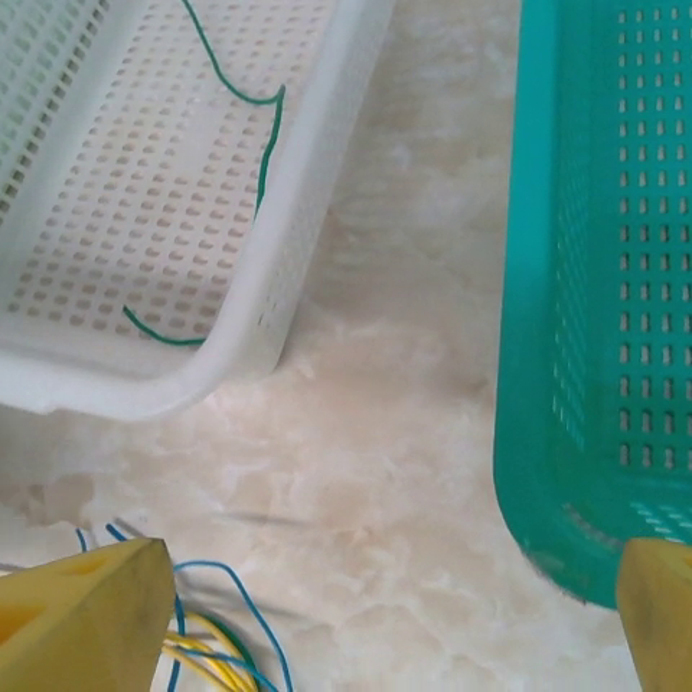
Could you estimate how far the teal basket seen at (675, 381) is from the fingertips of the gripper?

Approximately 196 mm

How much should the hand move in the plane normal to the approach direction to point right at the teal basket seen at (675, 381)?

123 mm to the right, 46 mm down

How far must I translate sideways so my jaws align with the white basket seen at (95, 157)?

185 mm to the left

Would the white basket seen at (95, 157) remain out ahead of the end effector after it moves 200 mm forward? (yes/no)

Yes

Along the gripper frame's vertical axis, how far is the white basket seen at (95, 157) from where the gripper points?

29 mm up

